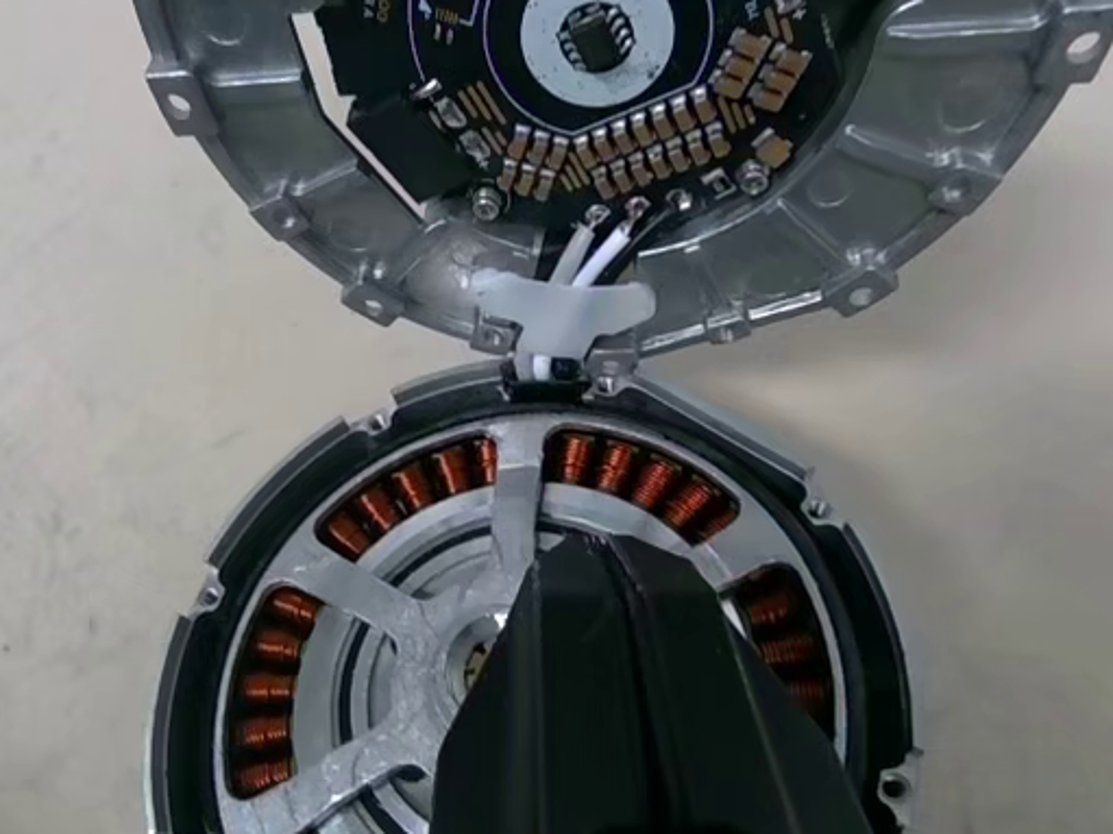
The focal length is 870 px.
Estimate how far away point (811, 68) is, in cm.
9.0
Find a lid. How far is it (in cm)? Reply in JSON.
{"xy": [761, 120], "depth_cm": 9.5}
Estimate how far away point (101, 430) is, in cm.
17.7
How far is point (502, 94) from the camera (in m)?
0.099
